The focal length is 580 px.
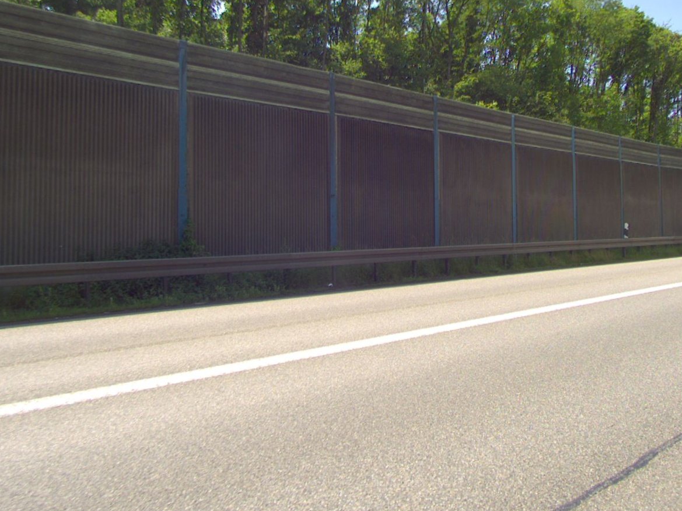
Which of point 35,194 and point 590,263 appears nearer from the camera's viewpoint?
point 35,194

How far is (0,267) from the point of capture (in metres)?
8.40

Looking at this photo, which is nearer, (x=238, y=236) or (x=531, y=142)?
(x=238, y=236)

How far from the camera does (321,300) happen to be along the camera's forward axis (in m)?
10.3

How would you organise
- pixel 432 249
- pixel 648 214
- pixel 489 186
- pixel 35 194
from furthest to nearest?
1. pixel 648 214
2. pixel 489 186
3. pixel 432 249
4. pixel 35 194

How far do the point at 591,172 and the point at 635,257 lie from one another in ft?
11.9

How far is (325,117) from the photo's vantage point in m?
14.0

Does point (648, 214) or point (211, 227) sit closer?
point (211, 227)

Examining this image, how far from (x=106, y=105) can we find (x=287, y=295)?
15.7 ft

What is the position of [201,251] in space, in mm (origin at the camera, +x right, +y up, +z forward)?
(-2854, 90, 11870)

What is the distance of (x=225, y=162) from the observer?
484 inches

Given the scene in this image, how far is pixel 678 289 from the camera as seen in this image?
39.3 ft

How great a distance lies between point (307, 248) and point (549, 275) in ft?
20.3

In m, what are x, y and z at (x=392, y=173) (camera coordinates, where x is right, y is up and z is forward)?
(1.39, 2.14, 15.55)

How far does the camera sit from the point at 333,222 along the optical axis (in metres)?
14.3

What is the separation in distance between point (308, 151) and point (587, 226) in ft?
44.4

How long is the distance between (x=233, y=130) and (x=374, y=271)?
4.70m

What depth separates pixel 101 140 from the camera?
34.8 ft

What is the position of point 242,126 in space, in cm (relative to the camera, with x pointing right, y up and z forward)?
(-215, 271, 1251)

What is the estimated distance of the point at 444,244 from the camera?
16985 mm

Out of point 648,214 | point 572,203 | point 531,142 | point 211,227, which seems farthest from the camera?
point 648,214

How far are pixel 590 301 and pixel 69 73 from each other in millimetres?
10109

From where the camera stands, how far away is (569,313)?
9.09 m
